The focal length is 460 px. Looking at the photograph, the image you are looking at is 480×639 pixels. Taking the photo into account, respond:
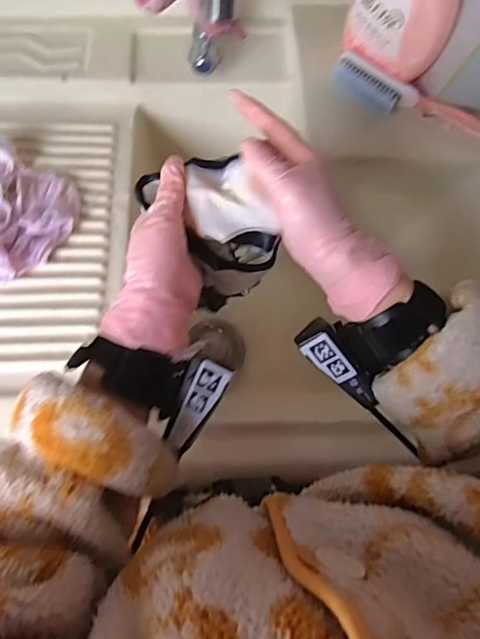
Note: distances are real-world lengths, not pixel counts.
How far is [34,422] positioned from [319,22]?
1.839ft

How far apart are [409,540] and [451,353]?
11.4 centimetres

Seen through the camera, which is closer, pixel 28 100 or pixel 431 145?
pixel 28 100

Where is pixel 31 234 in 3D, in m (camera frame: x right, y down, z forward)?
(-0.220, -0.089, 0.451)

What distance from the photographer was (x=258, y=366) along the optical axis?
25.76 inches

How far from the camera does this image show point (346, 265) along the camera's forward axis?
324 mm

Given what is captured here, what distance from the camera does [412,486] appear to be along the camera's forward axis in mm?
286

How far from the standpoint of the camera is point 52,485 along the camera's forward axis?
274mm

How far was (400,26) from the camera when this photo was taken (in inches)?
17.82

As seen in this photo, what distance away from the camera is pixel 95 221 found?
0.49 m

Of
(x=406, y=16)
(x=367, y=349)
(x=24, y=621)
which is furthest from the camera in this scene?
(x=406, y=16)

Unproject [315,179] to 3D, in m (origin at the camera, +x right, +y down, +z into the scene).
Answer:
(0.052, -0.099, 0.316)

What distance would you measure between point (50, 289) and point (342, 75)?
41.2cm

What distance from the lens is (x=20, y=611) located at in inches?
9.07

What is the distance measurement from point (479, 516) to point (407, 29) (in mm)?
443

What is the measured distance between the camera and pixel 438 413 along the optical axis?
1.058 ft

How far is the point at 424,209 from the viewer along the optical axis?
2.045ft

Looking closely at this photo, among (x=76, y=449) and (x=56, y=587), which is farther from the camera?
(x=76, y=449)

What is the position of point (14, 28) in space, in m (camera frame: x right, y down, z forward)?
(-0.294, -0.379, 0.512)

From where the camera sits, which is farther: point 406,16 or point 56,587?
point 406,16

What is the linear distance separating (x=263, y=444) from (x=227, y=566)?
0.23 meters

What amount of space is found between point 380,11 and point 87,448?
500 millimetres

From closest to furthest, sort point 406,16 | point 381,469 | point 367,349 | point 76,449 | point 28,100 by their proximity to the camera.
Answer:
point 76,449 < point 381,469 < point 367,349 < point 406,16 < point 28,100
